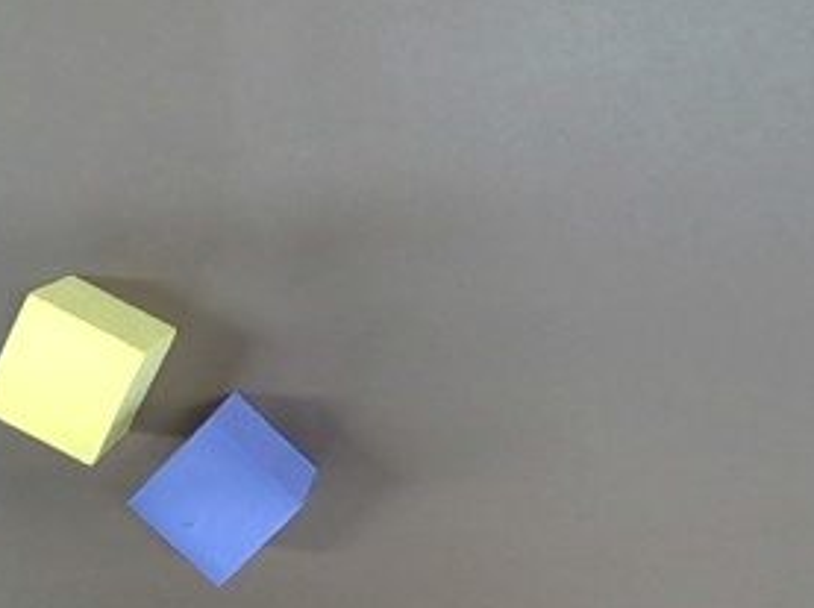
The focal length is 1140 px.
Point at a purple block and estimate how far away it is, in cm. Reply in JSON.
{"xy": [236, 477], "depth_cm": 53.7}
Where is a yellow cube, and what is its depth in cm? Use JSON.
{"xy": [80, 356], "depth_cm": 52.2}
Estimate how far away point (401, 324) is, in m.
0.58
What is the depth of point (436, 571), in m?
0.61
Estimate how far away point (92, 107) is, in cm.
55.7
